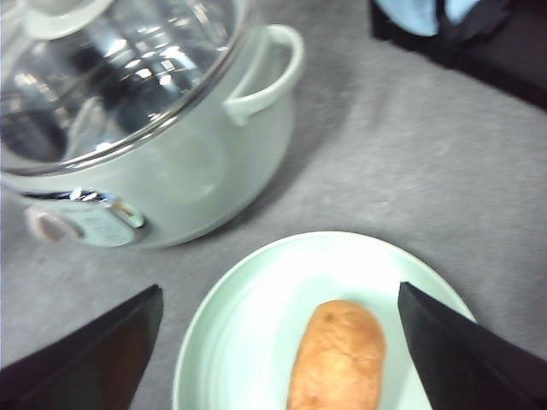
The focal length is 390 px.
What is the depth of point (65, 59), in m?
0.368
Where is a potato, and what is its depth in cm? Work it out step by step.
Position in the image: (338, 360)
Edge pixels: (297, 352), (383, 362)
Span in the image = √((383 − 297)² + (362 − 352)²) = 87 px
True span ≈ 4.9 cm
Depth = focal length × true span / span in the image = 390 × 4.9 / 87 = 22.0 cm
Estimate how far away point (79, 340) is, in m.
0.088
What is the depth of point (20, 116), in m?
0.328
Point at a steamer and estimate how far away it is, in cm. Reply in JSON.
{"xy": [172, 163], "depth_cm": 24.7}
